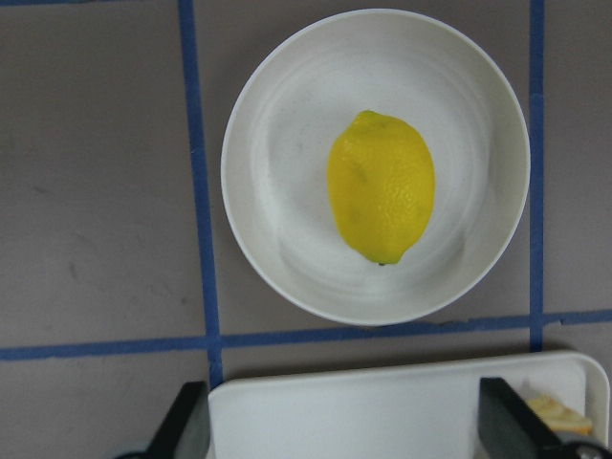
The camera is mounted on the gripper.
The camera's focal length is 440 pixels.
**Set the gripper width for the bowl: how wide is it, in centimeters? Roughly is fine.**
20

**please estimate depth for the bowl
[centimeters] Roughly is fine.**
29

